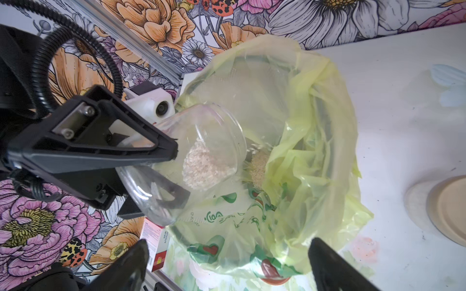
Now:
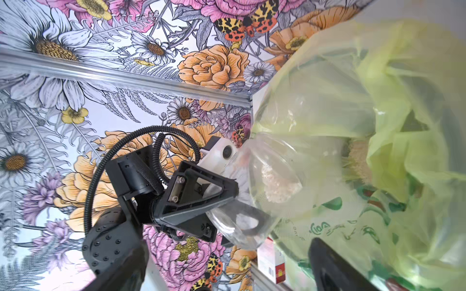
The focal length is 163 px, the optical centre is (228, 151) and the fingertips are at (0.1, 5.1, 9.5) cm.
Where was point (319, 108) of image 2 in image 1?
[245, 107]
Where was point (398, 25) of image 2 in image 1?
[325, 60]
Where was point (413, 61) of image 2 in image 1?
[327, 90]
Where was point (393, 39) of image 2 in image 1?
[320, 68]
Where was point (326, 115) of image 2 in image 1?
[248, 117]
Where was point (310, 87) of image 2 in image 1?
[246, 84]
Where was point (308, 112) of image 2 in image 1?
[236, 107]
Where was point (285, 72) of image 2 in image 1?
[232, 55]
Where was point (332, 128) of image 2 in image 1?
[248, 131]
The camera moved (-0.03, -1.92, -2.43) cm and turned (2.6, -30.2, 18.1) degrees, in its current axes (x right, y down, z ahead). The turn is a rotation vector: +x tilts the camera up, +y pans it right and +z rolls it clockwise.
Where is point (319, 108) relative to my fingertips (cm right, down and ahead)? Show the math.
In image 1: (245, 107)
Lens distortion: small
Corrected for the turn = (245, 107) rotated by (-2.6, 30.2, -18.1) degrees = (326, 88)
Disparity in y = 88 - 108 = -20 px
Pixels from centre = 88 - 151 = -63 px
Depth = (focal length * move down - pixels from centre * move ahead) / disparity = (163 * (-1.92) - (-63) * (-2.43)) / (-20) = (-312.96 - 153.09) / (-20) = -466.05 / (-20) = 23.3 cm
Right of the camera ~ 12.9 cm
Down from the camera ~ -5.8 cm
From the fingertips = (right, down, depth) - fingertips = (12.9, -5.8, 23.3) - (0.1, 5.1, 9.5) = (12.8, -10.9, 13.8) cm
Between the fingers? no
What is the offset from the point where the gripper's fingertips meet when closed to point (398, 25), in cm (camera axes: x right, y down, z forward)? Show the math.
In image 1: (325, 60)
Lens distortion: small
Corrected for the turn = (325, 60) rotated by (-2.6, 30.2, -18.1) degrees = (438, -40)
Disparity in y = -40 - 25 = -65 px
Pixels from centre = -40 - 151 = -191 px
Depth = (focal length * move down - pixels from centre * move ahead) / disparity = (163 * (-1.92) - (-191) * (-2.43)) / (-65) = (-312.96 - 464.13) / (-65) = -777.09 / (-65) = 12.0 cm
Right of the camera ~ 12.5 cm
Down from the camera ~ -8.7 cm
From the fingertips = (right, down, depth) - fingertips = (12.5, -8.7, 12.0) - (0.1, 5.1, 9.5) = (12.4, -13.8, 2.5) cm
Between the fingers? no
